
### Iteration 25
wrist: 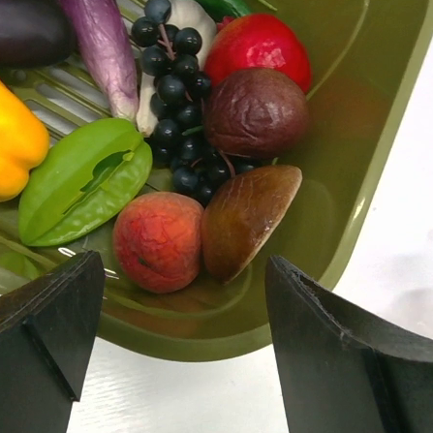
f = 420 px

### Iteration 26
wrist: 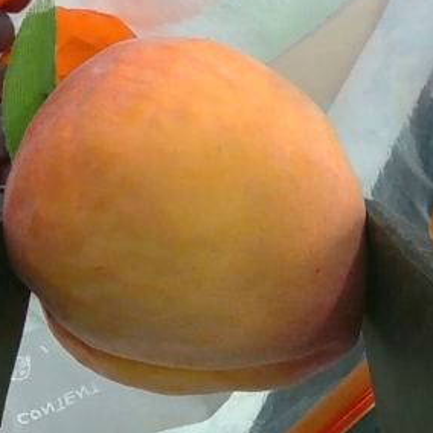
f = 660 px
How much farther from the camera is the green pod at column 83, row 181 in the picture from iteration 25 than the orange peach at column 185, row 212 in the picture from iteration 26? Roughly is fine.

146 millimeters

